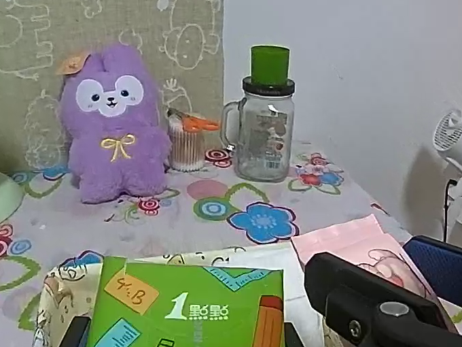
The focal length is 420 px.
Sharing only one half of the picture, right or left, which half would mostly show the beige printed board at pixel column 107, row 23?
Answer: Left
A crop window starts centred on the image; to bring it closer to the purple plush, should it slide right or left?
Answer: Left
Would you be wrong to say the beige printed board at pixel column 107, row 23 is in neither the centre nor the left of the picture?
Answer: Yes
